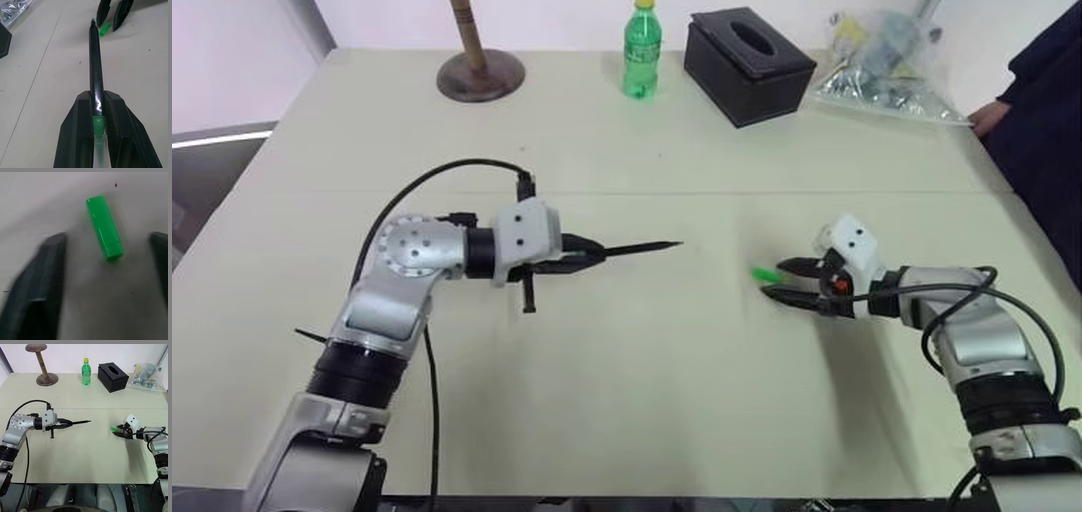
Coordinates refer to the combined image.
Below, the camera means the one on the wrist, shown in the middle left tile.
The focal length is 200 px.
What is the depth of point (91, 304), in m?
0.088
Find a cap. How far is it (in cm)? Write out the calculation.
Position in the image: (104, 227)
Opposite edges: (94, 197), (116, 258)
Size in pixels = √((116 - 94)² + (258 - 197)²) = 65 px
True size ≈ 3.4 cm
Distance from the camera = focal length · true size / size in pixels = 200 · 3.4 / 65 = 10.5 cm
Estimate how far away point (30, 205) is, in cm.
12.0
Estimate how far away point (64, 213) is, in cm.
11.6
